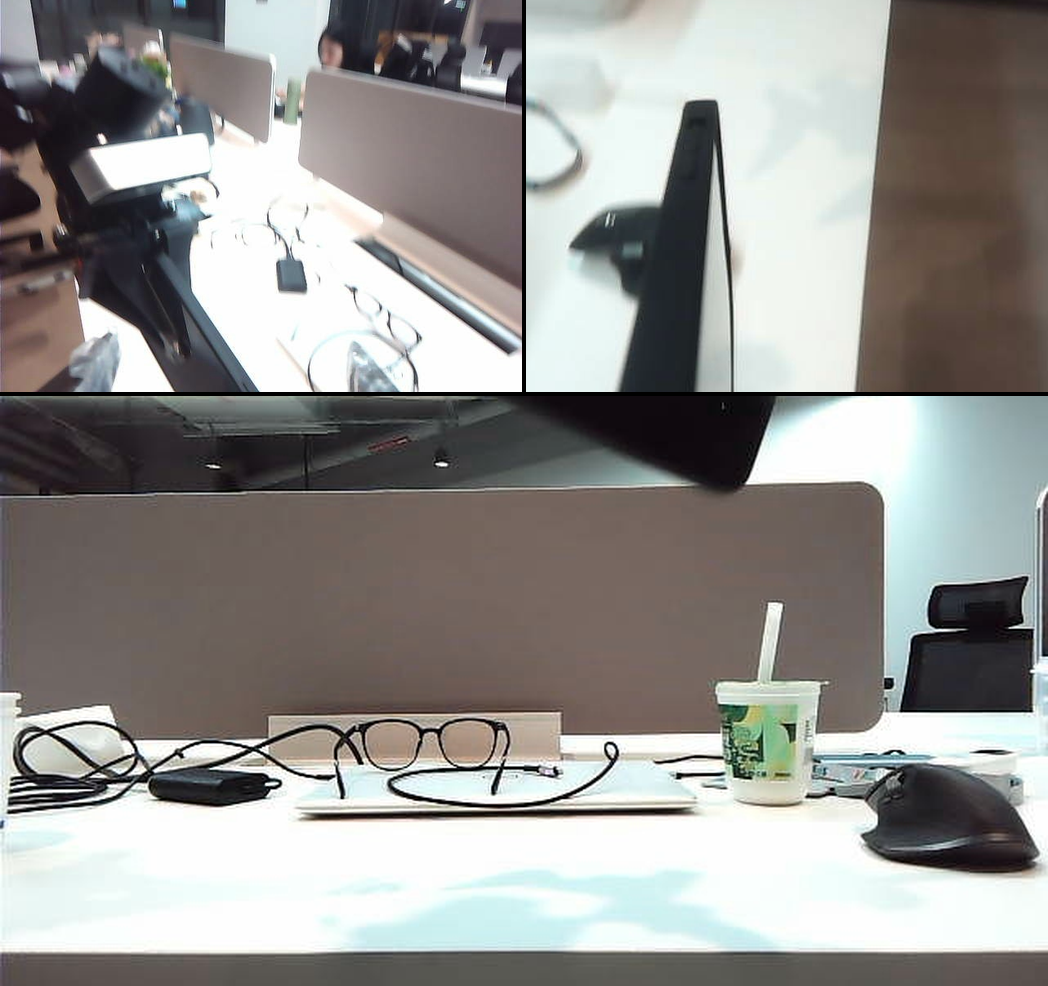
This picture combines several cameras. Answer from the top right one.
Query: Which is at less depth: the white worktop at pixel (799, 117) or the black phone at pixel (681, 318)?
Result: The black phone
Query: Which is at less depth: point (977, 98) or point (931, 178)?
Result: Point (931, 178)
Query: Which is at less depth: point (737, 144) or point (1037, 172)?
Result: Point (737, 144)
